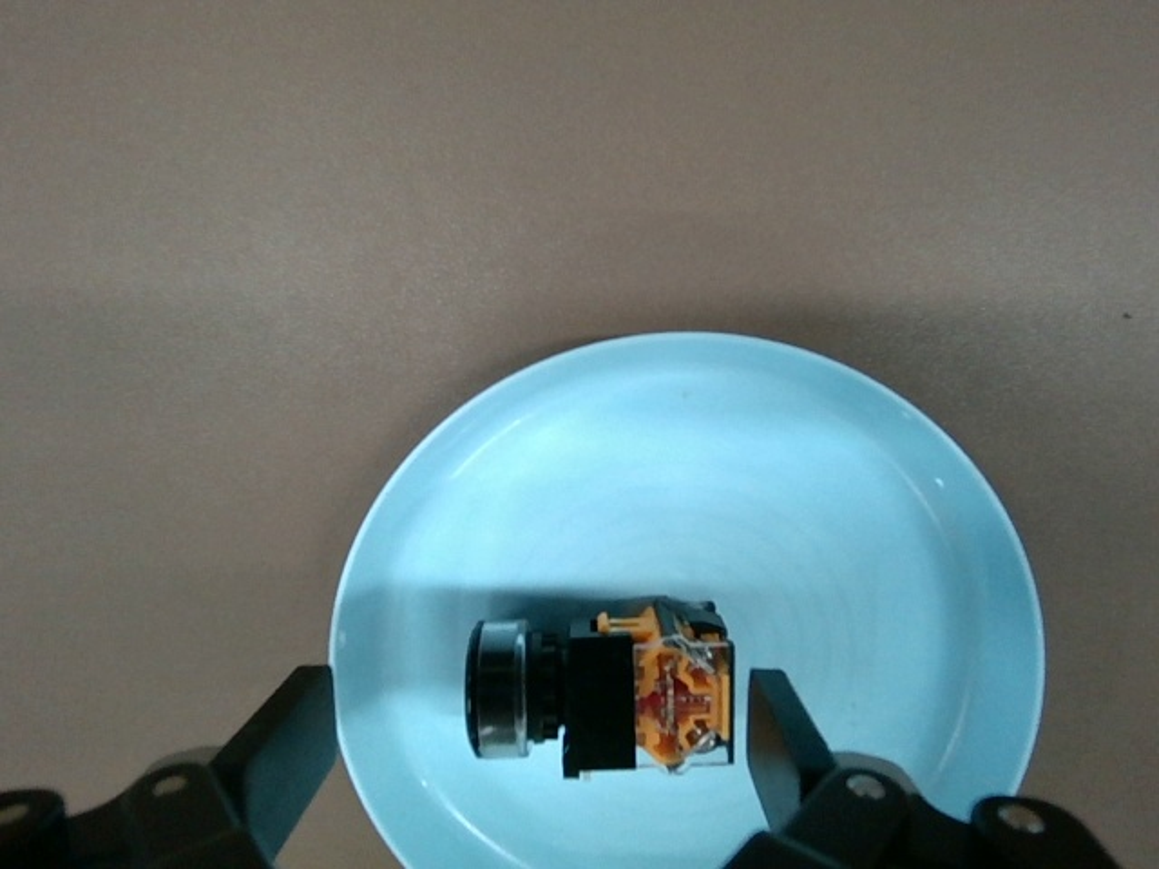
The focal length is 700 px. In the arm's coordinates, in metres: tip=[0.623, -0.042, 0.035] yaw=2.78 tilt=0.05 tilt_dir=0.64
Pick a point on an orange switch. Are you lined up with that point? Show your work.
Orange switch: pixel (609, 690)
Spot straight below the gripper: (544, 688)
Offset right in the image ≈ 0.016 m
Offset up in the image ≈ 0.000 m
Image right, in the arm's axes = (cos(yaw), sin(yaw)) = (cos(2.78), sin(2.78)) = (-0.935, 0.354)
Image up, in the arm's axes = (-sin(yaw), cos(yaw)) = (-0.354, -0.935)
Move = offset right × image right + offset up × image up = 0.016 × (-0.935, 0.354) + 0.000 × (-0.354, -0.935) = (-0.015, 0.006) m
New position = tip + move = (0.623, -0.042) + (-0.015, 0.006) = (0.608, -0.036) m
Distance to move = √((-0.015)² + 0.006²) = 0.016 m
Lined up (within 0.02 m)? 0.016 < 0.02, so yes
